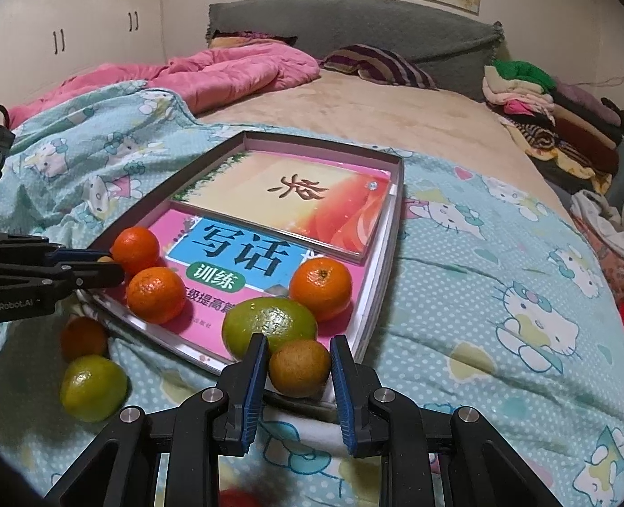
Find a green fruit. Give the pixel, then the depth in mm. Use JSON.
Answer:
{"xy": [93, 393], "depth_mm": 106}

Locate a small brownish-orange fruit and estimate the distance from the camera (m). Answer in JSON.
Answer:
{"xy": [300, 369], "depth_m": 0.101}

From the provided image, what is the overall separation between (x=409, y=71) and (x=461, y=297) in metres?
1.409

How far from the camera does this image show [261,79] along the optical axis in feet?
2.393

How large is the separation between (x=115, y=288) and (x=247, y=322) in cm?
13.0

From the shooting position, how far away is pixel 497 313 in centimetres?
17.9

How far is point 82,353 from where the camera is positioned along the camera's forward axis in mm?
128

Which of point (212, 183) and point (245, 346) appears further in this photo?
point (212, 183)

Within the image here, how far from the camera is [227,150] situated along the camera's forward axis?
34.1 cm

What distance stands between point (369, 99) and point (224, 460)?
2.974 feet

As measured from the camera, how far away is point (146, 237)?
18.9 cm

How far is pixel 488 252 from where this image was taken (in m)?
0.235

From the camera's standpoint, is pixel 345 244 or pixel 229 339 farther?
pixel 345 244

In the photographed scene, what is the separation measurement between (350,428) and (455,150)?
55.3 cm

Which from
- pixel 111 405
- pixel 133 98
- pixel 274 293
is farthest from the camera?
pixel 133 98

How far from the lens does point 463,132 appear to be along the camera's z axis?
59.6 centimetres

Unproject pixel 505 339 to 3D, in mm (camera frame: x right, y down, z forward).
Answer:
(134, 56, 151)

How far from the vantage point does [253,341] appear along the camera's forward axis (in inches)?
4.17

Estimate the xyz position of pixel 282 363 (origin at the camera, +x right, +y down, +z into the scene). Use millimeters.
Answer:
(-12, 44, 104)
